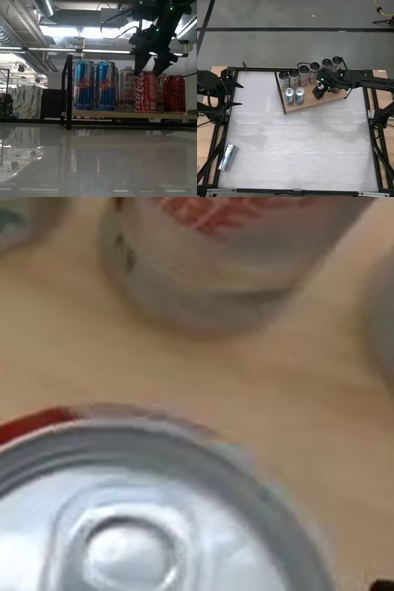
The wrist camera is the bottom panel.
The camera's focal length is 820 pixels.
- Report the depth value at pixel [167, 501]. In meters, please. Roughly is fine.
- Roughly 0.10m.
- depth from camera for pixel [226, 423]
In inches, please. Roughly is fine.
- Looks like 9in.
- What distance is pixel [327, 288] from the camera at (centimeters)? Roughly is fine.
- It's 24cm away.
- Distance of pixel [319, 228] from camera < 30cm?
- Yes.
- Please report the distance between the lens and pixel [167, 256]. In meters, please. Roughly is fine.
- The depth is 0.19m.
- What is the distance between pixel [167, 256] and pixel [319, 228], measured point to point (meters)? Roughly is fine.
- Around 0.04m, point to point.
